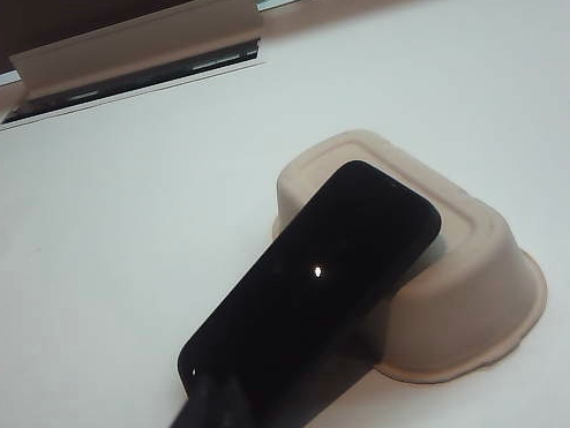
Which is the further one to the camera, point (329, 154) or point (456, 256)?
point (329, 154)

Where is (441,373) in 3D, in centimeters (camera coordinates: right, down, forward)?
(8.1, 8.2, 27.9)

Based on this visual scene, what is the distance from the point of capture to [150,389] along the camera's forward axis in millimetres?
327

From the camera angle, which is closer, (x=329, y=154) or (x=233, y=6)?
(x=329, y=154)

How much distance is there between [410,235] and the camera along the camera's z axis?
10.14 inches

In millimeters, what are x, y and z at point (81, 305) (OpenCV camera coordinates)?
(-156, 70, 401)

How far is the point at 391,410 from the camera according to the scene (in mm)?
275

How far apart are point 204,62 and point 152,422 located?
470 mm

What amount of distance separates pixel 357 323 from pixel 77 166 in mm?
412

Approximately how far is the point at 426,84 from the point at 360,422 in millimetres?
313

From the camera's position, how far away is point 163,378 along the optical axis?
0.33 m

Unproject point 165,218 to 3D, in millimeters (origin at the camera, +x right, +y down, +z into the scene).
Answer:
(-103, 4, 447)

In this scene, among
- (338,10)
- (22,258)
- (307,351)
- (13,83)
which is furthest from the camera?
(13,83)

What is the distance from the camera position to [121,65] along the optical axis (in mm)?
730

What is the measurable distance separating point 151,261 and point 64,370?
0.325 feet

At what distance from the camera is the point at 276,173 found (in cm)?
44.6

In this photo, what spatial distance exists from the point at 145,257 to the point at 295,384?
0.668 ft

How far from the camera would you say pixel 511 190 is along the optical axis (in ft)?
1.17

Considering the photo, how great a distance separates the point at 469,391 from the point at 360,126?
252mm

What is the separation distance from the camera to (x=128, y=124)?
59.9cm

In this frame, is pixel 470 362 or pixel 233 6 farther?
pixel 233 6

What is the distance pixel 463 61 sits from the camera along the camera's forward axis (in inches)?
19.03

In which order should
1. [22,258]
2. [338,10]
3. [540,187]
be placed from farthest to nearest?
[338,10], [22,258], [540,187]
